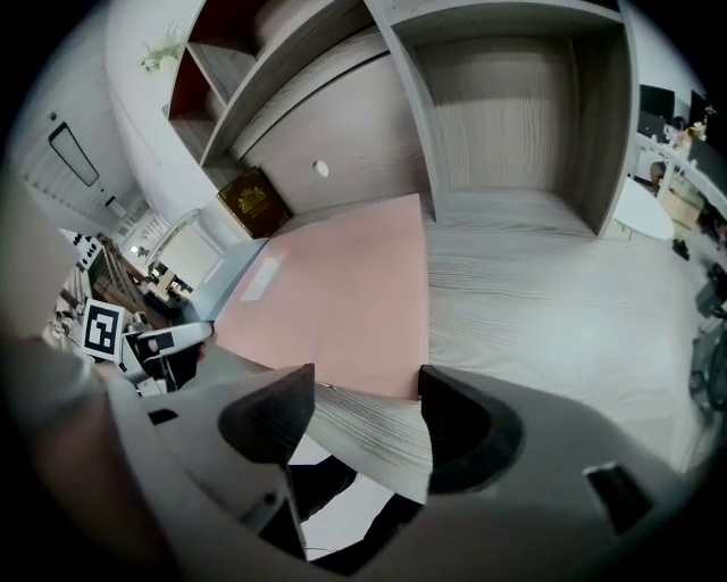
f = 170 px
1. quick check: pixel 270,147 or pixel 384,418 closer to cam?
pixel 384,418
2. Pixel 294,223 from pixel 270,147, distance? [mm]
248
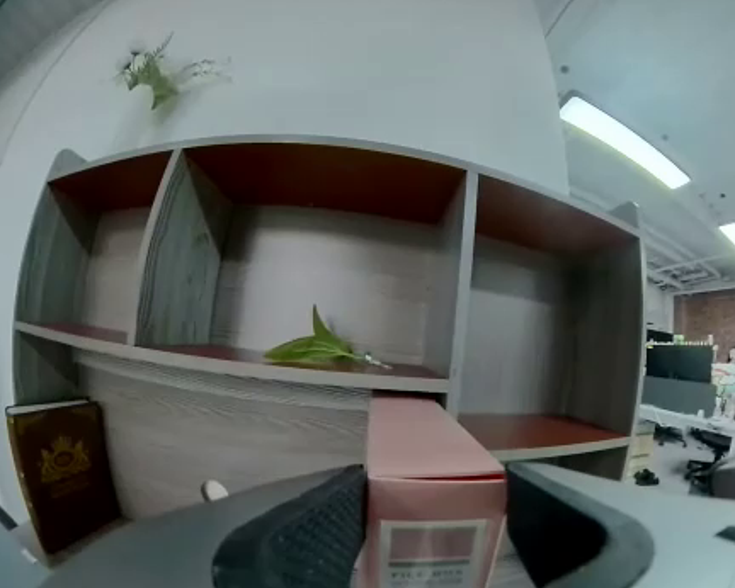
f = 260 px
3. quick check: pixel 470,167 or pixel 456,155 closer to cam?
pixel 470,167
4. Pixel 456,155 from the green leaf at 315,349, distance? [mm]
374
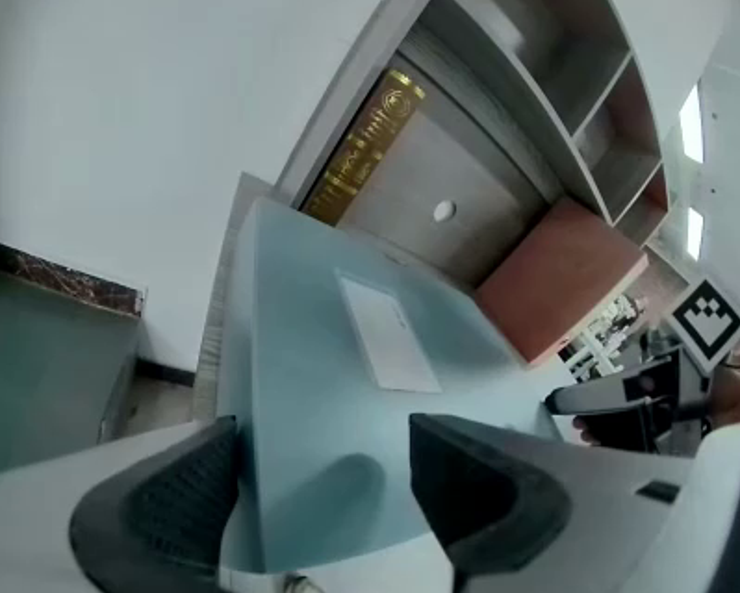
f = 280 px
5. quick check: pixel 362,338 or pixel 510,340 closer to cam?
pixel 362,338
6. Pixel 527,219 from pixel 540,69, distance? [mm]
338
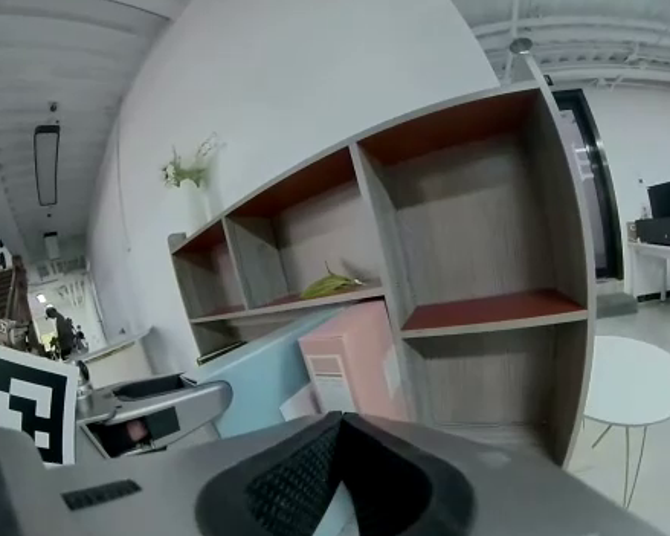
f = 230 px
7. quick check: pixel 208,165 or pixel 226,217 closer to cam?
pixel 226,217
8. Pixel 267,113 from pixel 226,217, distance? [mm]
316
